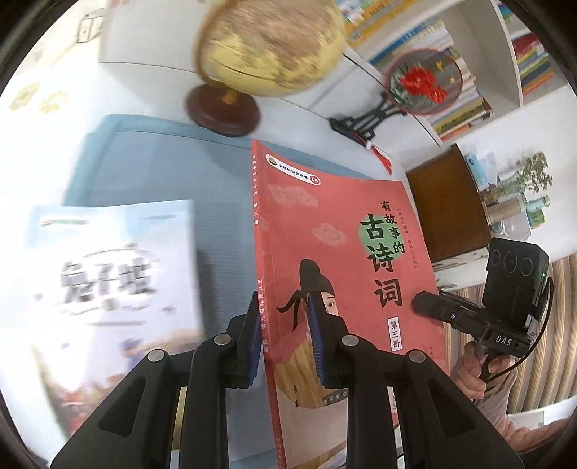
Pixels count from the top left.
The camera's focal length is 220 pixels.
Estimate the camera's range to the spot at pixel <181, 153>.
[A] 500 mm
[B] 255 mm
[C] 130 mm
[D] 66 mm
[B] 255 mm
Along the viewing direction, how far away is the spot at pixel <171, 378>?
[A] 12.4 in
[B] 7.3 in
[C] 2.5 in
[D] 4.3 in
[C] 2.5 in
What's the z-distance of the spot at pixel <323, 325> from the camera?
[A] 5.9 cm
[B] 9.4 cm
[B] 9.4 cm
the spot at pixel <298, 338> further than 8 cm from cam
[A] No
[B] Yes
[B] Yes
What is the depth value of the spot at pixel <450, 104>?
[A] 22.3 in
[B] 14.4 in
[B] 14.4 in
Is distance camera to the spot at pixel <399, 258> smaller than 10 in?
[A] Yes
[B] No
[A] Yes
